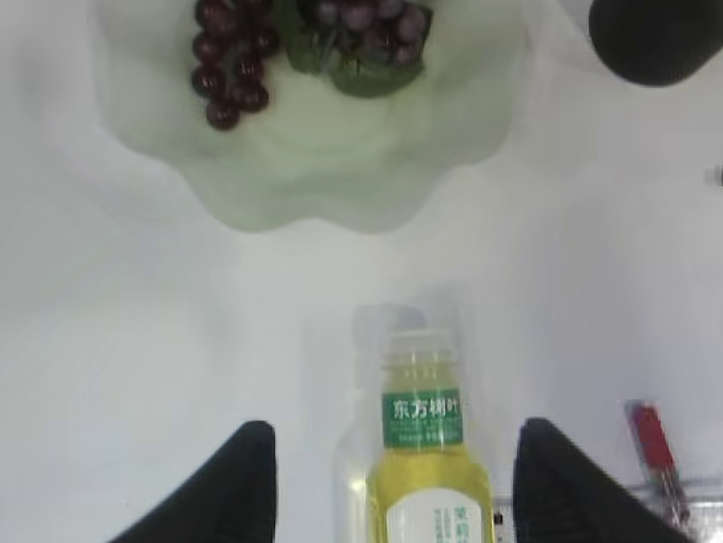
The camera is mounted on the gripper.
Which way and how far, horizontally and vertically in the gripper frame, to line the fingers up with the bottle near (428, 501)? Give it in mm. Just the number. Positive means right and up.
(+17, -125)
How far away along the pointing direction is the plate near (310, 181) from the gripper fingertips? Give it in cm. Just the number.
27.7
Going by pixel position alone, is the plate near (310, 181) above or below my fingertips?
above
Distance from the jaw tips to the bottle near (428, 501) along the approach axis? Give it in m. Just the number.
0.147
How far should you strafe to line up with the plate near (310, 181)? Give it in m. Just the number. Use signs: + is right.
-0.048
